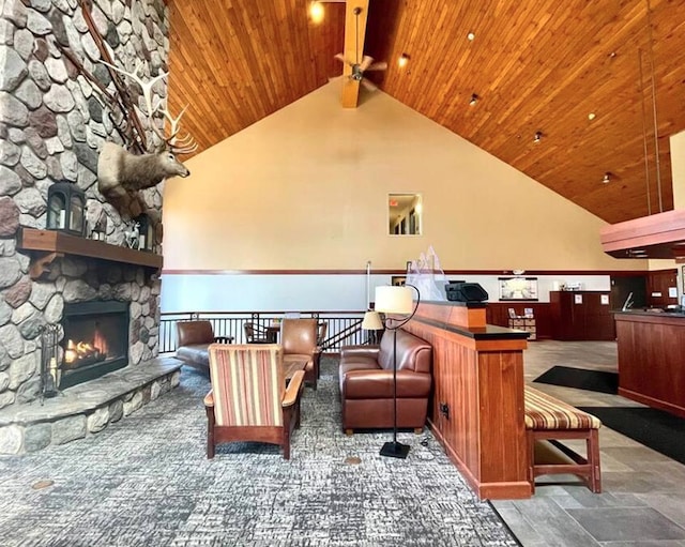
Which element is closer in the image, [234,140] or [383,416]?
[383,416]

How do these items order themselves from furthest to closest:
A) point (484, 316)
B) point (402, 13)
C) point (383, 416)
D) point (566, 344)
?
point (566, 344)
point (402, 13)
point (383, 416)
point (484, 316)

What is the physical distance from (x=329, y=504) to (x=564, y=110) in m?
7.45

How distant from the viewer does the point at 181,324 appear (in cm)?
586

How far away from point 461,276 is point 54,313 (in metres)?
8.25

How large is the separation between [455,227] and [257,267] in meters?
5.11

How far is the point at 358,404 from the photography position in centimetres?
325

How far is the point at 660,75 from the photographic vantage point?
5102 millimetres

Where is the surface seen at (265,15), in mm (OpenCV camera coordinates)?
(-1189, -4009, 5609)

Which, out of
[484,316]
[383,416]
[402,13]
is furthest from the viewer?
[402,13]

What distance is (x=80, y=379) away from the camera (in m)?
3.64

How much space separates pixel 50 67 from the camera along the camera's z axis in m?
3.22

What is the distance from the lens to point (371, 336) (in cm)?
724

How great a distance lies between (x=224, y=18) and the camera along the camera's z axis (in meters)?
5.30

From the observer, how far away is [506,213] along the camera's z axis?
30.6ft

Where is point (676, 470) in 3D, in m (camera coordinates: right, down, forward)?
(2.42, 1.42, 2.61)

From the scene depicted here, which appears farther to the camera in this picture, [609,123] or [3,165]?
[609,123]

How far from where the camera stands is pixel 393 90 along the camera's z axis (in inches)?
353

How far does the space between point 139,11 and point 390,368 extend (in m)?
5.23

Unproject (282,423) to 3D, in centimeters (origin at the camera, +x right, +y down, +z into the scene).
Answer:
(-47, 115, 278)

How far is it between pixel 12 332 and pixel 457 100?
8413 millimetres

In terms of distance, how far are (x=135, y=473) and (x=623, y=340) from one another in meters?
5.49

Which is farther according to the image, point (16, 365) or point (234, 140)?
point (234, 140)
